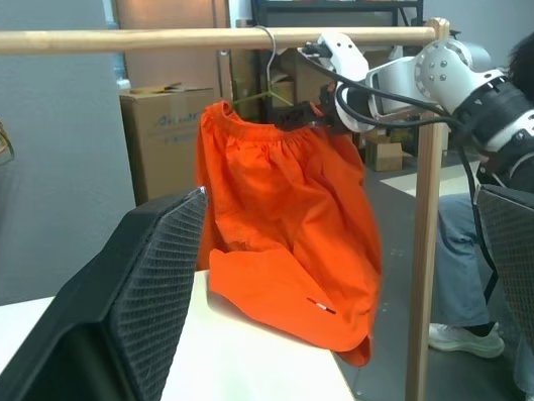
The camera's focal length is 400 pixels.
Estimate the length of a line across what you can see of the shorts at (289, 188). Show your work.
True size ≈ 26.9 cm
Endpoints: (289, 107), (289, 333)
Size in pixels = 333 - 107 = 226 px
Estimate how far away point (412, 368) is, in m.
0.78
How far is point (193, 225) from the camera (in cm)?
9.5
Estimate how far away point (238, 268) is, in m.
0.48
